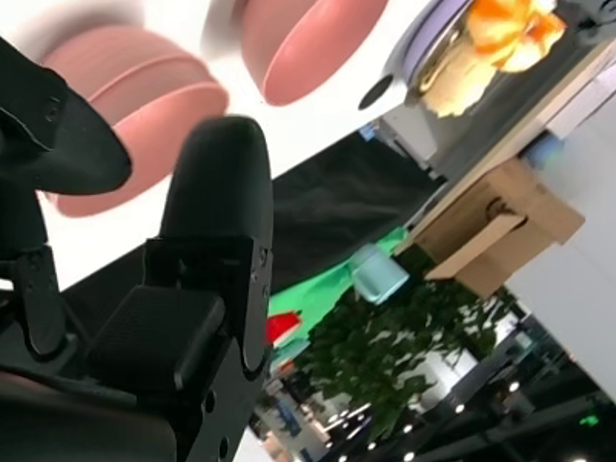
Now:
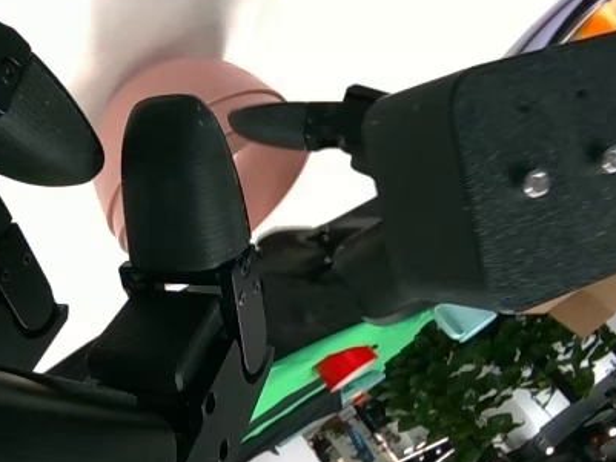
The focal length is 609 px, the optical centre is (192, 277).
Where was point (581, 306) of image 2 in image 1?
[481, 268]
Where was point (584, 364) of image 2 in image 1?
[487, 325]
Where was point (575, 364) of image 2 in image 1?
[479, 325]
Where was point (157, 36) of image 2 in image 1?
[83, 5]
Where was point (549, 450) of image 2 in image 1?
[459, 408]
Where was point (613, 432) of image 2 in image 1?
[514, 386]
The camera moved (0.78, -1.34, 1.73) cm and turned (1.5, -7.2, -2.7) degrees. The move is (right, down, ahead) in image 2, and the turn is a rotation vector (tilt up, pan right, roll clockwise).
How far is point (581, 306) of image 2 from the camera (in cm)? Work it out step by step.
Same point in image 1: (481, 268)
Lens distortion: small
Corrected for the turn = (481, 268) rotated by (-1.5, 7.2, 2.7) degrees = (581, 300)
Disparity in y = 300 - 306 = -6 px, too small to triangulate
Estimated depth ≈ 190.6 cm
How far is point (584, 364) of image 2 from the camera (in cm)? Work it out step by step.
Same point in image 1: (487, 325)
Lens distortion: small
Corrected for the turn = (487, 325) rotated by (-1.5, 7.2, 2.7) degrees = (586, 362)
Disparity in x = 586 - 584 = 2 px, too small to triangulate
Estimated depth ≈ 371.6 cm
